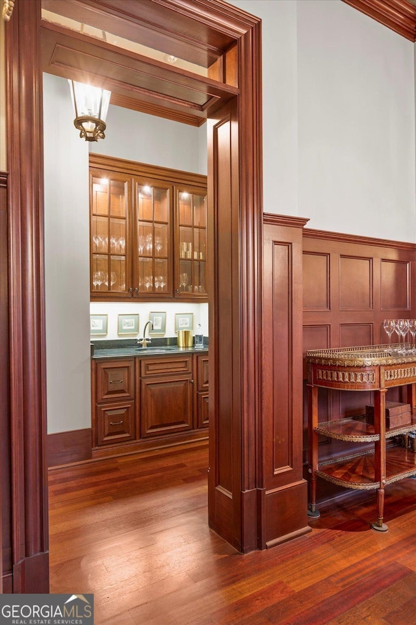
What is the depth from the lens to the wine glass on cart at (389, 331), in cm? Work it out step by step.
Opposite edges: (388, 319), (390, 345)
Physical span across the line of sight ≈ 21.1 cm
Span in pixels = √((390 - 388)² + (345 - 319)²) = 26 px
Focal length ≈ 400 px
Depth = focal length × physical span / span in pixels = 400 × 21.1 / 26 = 324.6 cm
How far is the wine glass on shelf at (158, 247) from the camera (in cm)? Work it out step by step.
Opposite edges: (158, 236), (158, 256)
Physical span across the line of sight ≈ 21.3 cm
Span in pixels = 256 - 236 = 20 px
Depth = focal length × physical span / span in pixels = 400 × 21.3 / 20 = 426.0 cm
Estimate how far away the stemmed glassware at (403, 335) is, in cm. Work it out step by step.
Opposite edges: (400, 319), (405, 351)
Physical span across the line of sight ≈ 23.8 cm
Span in pixels = √((405 - 400)² + (351 - 319)²) = 32 px
Depth = focal length × physical span / span in pixels = 400 × 23.8 / 32 = 297.5 cm
